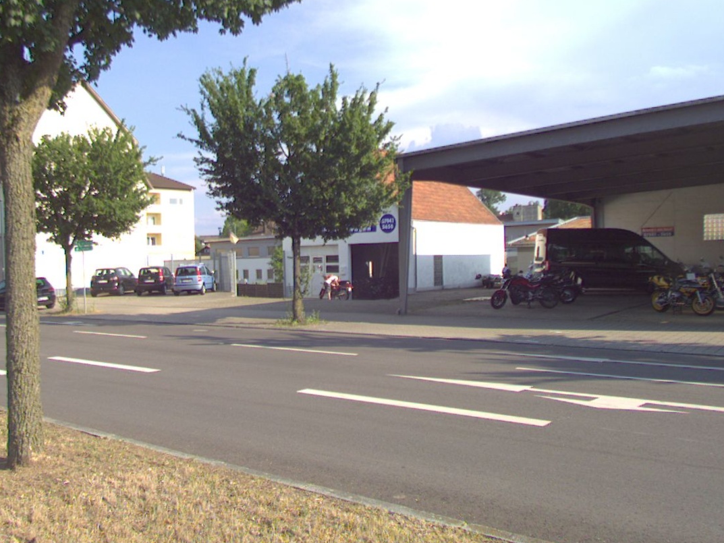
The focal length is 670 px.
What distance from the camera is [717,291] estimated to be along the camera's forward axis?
67.6 ft

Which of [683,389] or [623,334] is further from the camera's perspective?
[623,334]

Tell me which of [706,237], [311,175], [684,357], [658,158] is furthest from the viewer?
[706,237]

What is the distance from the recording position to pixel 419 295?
31.9m

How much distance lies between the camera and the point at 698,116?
16.7 m

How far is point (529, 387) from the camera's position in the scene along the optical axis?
885cm

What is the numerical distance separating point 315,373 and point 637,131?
11.5 metres

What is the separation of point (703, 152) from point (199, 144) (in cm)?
1662

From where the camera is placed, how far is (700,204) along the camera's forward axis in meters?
34.9

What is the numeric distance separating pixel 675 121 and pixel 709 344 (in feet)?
19.6

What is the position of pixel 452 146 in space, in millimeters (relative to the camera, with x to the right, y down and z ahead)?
(2531, -3488, 19845)

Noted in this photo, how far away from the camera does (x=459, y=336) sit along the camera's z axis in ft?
51.6

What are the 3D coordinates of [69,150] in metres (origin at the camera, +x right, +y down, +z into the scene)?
(-11.07, -4.46, 24.26)

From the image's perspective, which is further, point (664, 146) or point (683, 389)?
point (664, 146)

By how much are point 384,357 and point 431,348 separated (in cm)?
160

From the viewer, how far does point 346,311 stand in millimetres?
23678

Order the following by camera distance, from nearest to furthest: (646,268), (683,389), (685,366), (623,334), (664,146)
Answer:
1. (683,389)
2. (685,366)
3. (623,334)
4. (664,146)
5. (646,268)

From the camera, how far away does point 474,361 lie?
1167 centimetres

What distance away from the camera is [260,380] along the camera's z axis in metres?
9.45

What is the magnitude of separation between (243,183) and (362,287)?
19179 mm

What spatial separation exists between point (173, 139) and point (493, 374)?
498 inches

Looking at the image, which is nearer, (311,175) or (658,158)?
(311,175)

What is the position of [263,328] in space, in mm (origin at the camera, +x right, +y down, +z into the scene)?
(-2809, 1549, 18817)
